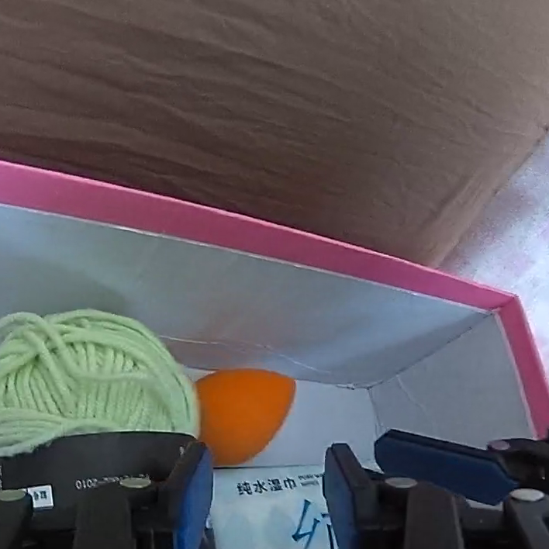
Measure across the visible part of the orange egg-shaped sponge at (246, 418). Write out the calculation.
Physical size ≈ 4.1 cm
Endpoints: (245, 368), (248, 461)
Size in pixels = √((248 - 245)² + (461 - 368)²) = 93 px
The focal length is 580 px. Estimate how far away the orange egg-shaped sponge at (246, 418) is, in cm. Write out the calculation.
Distance = focal length × physical size / size in pixels = 580 × 4.1 / 93 = 25.6 cm
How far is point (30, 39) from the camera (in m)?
0.150
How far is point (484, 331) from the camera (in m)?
0.261
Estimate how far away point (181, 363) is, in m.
0.261
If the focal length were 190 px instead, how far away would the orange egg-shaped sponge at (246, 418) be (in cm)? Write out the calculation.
Distance = focal length × physical size / size in pixels = 190 × 4.1 / 93 = 8.4 cm
